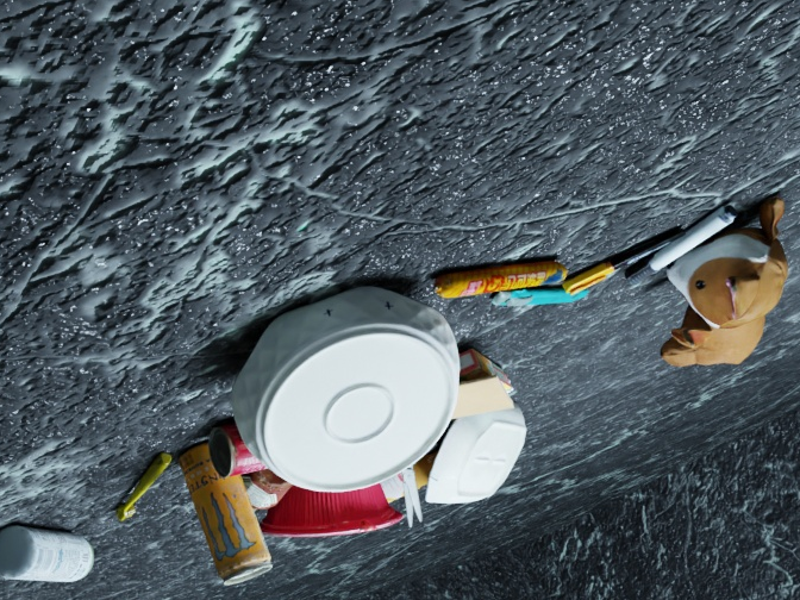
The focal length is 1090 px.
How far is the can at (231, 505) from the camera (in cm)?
115.6
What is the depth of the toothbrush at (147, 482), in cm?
120.8
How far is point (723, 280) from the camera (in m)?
1.07
